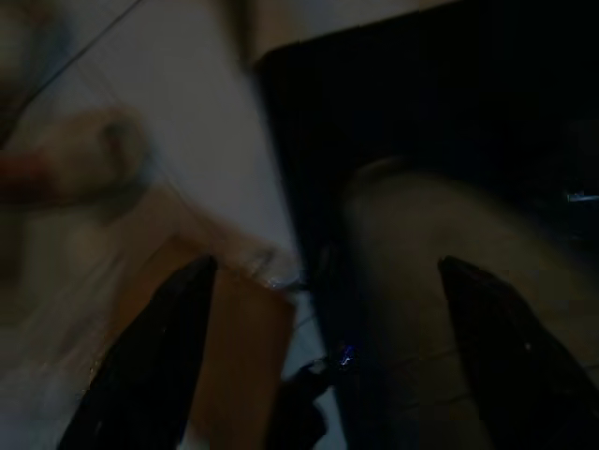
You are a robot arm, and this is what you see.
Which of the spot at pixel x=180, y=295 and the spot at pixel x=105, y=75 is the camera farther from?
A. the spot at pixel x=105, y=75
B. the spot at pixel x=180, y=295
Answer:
A.
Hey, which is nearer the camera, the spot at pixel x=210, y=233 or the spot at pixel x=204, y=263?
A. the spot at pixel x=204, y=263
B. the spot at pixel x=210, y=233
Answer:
A.
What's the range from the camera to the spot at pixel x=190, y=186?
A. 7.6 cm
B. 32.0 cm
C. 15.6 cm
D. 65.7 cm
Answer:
D.
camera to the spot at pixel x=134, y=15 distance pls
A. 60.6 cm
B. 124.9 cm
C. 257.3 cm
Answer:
A.
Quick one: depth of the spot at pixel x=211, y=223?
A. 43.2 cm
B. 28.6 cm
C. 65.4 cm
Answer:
C.
